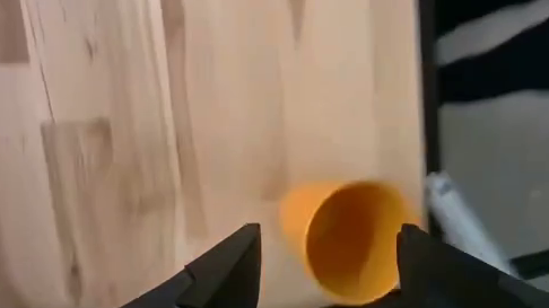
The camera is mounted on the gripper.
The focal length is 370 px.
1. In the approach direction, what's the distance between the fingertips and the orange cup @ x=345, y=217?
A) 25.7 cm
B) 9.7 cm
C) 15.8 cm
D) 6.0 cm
C
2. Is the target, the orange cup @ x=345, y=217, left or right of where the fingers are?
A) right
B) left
A
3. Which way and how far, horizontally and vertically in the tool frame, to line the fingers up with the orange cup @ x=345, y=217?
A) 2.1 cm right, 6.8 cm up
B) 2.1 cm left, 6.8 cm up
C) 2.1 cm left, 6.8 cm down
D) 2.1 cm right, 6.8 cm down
D
